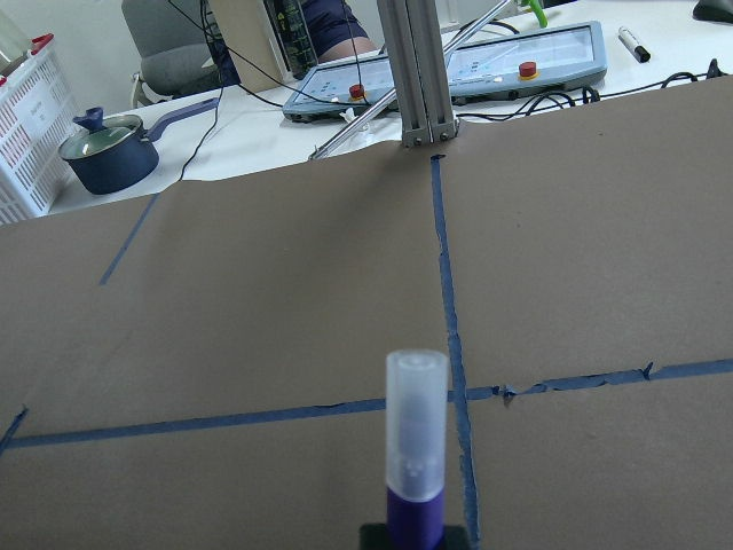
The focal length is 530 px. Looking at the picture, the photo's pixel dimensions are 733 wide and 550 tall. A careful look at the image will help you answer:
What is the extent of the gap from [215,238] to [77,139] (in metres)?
0.63

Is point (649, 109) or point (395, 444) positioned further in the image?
point (649, 109)

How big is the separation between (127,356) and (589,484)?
0.42 m

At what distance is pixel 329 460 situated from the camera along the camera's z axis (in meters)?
0.38

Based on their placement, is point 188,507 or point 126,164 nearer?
point 188,507

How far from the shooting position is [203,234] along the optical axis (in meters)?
0.65

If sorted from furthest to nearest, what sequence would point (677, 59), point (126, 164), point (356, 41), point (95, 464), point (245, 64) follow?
point (356, 41) → point (245, 64) → point (126, 164) → point (677, 59) → point (95, 464)

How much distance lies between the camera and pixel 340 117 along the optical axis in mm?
1032

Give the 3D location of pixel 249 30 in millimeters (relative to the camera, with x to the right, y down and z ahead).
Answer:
(-264, -541, 1179)

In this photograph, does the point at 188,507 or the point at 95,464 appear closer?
the point at 188,507

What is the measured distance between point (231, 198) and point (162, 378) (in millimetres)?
291

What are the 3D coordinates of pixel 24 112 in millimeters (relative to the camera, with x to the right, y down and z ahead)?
(-672, -314, 1033)

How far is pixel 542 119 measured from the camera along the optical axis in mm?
647

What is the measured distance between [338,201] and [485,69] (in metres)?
0.52

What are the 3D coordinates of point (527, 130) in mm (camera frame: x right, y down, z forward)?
(192, -172, 637)

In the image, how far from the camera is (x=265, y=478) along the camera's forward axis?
1.236 feet

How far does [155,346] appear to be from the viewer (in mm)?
514

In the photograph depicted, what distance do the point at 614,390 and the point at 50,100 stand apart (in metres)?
1.24

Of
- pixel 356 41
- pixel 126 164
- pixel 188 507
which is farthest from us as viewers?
pixel 356 41

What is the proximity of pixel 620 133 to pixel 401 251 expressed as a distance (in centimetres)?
28.5

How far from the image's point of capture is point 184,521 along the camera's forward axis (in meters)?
0.37

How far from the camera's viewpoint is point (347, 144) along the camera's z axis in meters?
0.93

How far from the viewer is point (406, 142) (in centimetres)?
66.3
